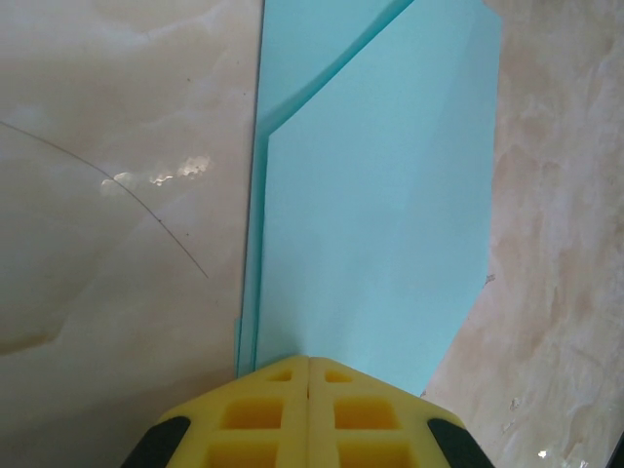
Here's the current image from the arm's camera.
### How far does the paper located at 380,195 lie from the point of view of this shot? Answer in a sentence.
It's roughly 10.6cm from the lens.

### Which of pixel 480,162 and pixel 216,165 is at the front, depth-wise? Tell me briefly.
pixel 216,165

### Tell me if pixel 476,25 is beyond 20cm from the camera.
No.

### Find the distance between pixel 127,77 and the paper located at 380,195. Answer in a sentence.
It's about 6.7cm.

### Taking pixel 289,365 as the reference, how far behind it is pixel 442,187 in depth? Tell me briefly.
3.8cm farther.

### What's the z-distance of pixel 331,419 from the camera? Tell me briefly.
6.4cm, roughly.

